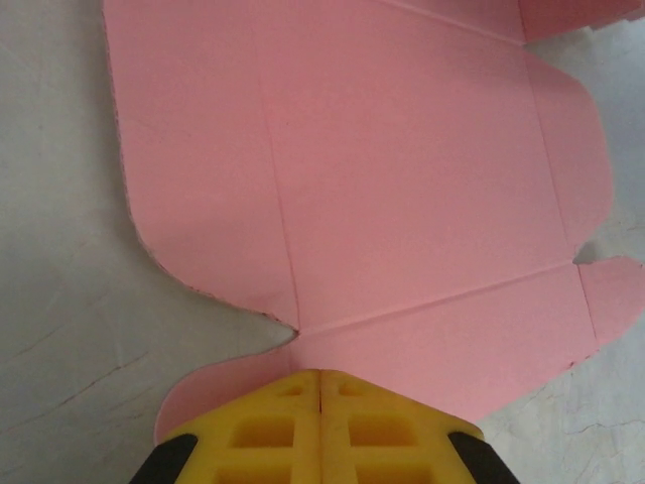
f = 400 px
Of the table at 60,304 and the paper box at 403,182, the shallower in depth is the table.
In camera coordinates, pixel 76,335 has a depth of 7.4 cm.
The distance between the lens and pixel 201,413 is 8.3 cm.
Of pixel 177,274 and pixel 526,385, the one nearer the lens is pixel 177,274.
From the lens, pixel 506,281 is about 14.6 cm away.
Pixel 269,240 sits 9.7 cm from the camera.
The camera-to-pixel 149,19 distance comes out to 8.8 cm.
